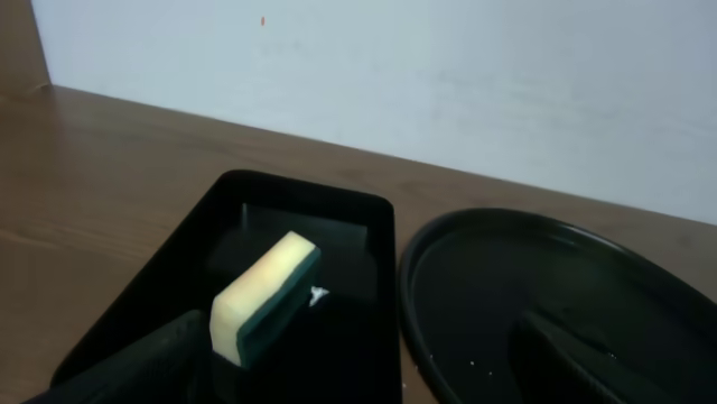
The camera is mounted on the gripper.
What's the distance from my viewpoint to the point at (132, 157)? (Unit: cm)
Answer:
Somewhere near 46.5 cm.
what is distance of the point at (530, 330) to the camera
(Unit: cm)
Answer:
It's about 8.7 cm away.
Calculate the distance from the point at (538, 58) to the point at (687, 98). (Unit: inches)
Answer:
About 9.2 in, straight-line.
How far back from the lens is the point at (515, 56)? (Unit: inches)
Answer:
Looks like 20.7 in.
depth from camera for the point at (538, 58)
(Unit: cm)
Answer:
Roughly 52.4 cm from the viewpoint.
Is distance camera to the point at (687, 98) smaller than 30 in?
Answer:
Yep
